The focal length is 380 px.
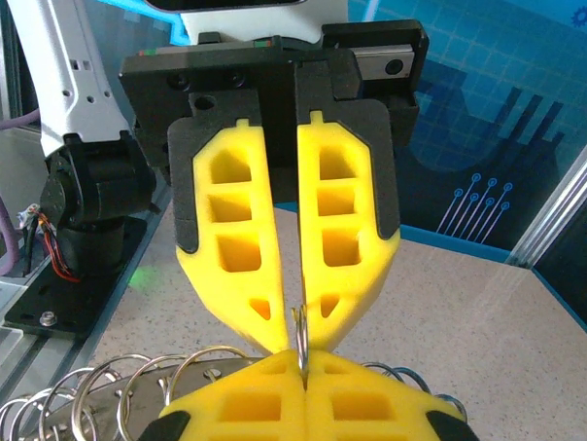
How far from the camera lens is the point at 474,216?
78.6 centimetres

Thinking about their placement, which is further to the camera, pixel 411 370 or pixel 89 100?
pixel 411 370

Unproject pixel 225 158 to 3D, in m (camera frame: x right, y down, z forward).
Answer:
(-0.019, -0.017, 0.107)

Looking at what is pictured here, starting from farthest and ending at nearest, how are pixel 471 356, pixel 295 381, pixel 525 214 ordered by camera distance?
pixel 525 214
pixel 471 356
pixel 295 381

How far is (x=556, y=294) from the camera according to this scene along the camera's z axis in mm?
729

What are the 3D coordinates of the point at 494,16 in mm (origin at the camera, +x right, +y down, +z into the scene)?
(319, -325, 599)

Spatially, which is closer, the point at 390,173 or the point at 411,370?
the point at 390,173

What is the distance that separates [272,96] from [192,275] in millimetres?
62

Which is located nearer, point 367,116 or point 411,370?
point 367,116

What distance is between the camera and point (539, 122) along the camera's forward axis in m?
0.687

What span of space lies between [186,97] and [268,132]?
0.097ft

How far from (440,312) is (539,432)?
0.182 meters

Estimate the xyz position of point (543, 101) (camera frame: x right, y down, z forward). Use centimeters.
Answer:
(44.7, -21.2, 66.8)

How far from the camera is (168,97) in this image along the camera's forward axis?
0.390 ft

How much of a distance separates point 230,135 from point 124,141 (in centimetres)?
28.9

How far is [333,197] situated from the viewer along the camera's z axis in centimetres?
10.3

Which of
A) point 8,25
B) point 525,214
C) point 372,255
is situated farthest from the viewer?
point 525,214

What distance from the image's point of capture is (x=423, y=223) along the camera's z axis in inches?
31.21

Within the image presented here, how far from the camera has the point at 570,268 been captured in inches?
28.54

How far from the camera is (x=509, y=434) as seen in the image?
39.1 cm

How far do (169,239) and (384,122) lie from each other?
443 mm

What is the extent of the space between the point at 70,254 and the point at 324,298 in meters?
0.359

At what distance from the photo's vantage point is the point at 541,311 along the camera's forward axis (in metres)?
0.634
